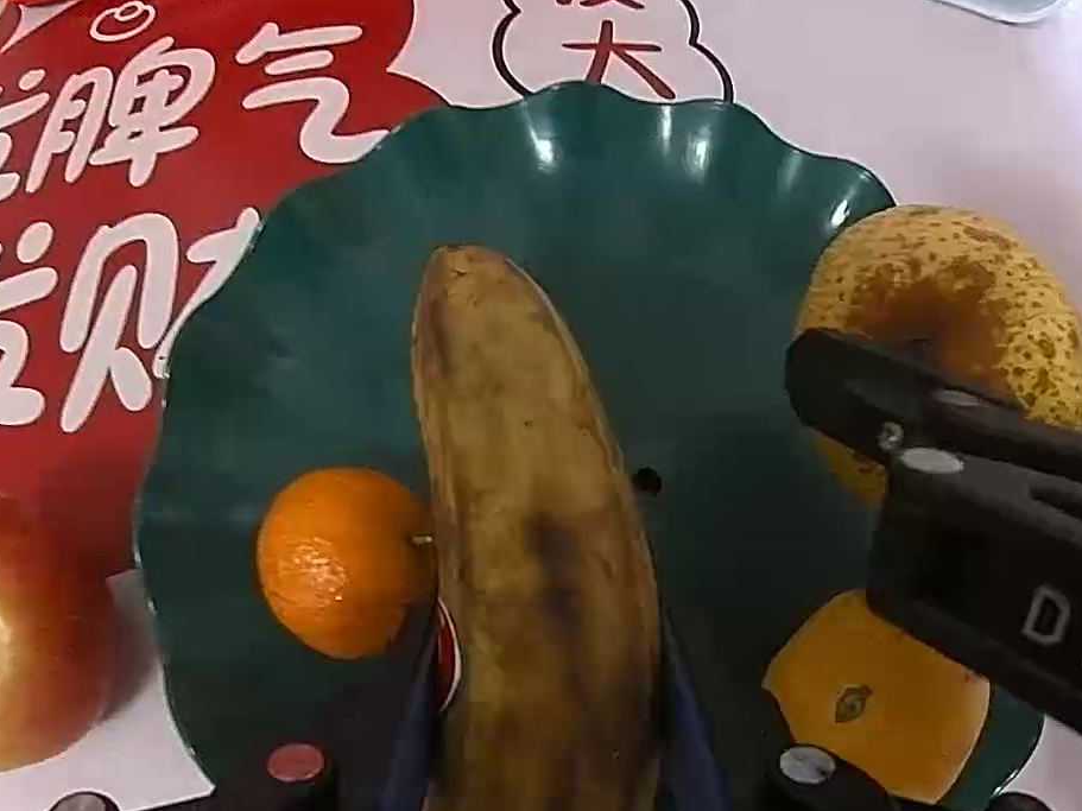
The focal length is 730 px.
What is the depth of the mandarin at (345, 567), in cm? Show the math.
True span ≈ 3.9 cm
Edges: (345, 468), (345, 659)
Apparent span = 659 − 468 = 191 px
Distance from the camera = focal length × true span / apparent span = 730 × 3.9 / 191 = 14.9 cm
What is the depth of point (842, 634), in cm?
13.4
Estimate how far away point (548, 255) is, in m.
0.198
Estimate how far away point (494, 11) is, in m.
0.252
